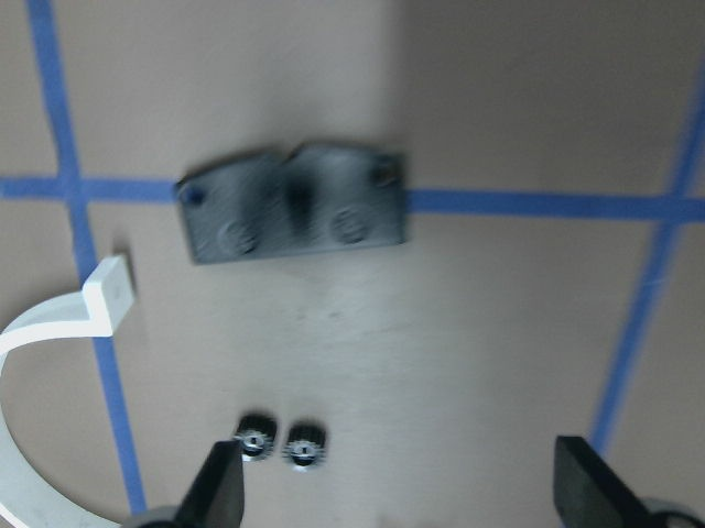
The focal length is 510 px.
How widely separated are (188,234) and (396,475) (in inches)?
6.49

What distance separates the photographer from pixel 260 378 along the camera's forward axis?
248mm

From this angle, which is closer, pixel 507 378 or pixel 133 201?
pixel 133 201

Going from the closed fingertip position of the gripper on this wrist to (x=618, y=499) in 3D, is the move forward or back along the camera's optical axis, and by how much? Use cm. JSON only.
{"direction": "back", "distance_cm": 4.9}

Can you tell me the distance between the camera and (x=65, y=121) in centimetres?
20.1

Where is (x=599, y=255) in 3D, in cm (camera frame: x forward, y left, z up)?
(21.2, -10.1, 0.4)

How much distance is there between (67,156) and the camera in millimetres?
207

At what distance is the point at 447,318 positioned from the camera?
229mm

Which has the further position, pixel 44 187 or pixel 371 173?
pixel 44 187

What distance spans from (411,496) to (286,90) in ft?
0.708

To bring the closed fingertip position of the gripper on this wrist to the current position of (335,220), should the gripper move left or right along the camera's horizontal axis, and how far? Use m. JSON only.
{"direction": "left", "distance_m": 0.020}

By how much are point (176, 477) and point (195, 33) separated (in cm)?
22.6

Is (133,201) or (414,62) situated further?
(133,201)

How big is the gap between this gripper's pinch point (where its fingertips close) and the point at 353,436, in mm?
105

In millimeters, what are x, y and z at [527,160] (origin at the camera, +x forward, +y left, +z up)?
(197, -66, 41)

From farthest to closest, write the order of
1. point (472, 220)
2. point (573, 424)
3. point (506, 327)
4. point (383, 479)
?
point (383, 479)
point (573, 424)
point (506, 327)
point (472, 220)

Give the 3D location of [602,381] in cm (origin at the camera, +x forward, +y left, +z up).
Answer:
(23.8, -11.5, -5.4)

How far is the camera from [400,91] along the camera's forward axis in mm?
189

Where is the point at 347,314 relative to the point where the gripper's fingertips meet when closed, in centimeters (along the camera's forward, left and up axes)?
(7.0, 1.6, 3.6)

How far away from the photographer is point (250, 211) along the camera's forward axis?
20.2cm

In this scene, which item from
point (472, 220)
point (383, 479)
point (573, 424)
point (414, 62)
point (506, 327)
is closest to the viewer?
point (414, 62)

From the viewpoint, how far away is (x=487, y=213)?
8.14 inches

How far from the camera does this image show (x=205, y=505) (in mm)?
112

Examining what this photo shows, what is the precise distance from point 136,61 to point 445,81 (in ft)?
0.377

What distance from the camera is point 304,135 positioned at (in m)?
0.198

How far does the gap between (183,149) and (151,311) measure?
0.261 ft

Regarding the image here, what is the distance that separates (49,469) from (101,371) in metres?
0.082
